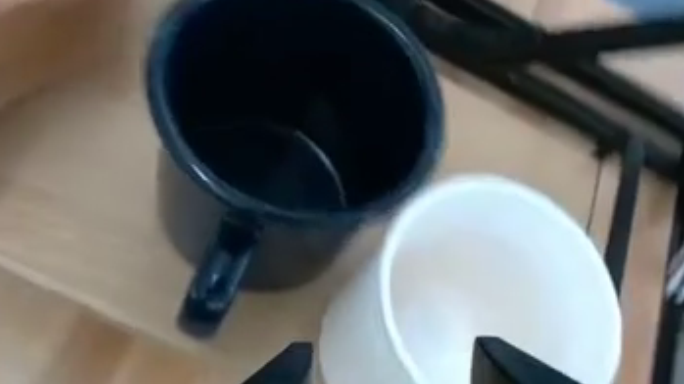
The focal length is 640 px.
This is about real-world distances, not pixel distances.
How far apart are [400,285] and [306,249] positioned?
0.03 meters

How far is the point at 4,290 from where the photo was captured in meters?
0.37

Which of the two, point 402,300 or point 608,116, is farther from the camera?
point 608,116

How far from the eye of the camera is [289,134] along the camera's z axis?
298mm

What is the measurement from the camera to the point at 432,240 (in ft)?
0.70

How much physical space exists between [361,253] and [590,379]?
0.12m

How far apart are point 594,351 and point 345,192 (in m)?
0.13

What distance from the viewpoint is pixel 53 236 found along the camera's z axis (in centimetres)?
25.3

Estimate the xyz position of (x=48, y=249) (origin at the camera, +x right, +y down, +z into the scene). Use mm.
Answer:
(-117, 23, 250)

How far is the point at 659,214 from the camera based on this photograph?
571mm

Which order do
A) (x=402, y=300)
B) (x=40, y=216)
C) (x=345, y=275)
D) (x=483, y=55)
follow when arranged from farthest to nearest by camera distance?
1. (x=483, y=55)
2. (x=345, y=275)
3. (x=40, y=216)
4. (x=402, y=300)

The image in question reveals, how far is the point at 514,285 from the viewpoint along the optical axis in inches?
8.61

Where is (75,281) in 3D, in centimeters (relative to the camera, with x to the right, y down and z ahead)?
(-10.6, 3.5, 24.7)

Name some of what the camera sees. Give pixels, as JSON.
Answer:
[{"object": "white mug", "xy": [496, 322]}]

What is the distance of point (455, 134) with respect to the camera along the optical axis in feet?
1.13

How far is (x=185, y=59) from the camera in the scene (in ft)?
0.72

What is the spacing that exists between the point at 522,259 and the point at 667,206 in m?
0.43

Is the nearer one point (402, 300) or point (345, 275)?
point (402, 300)
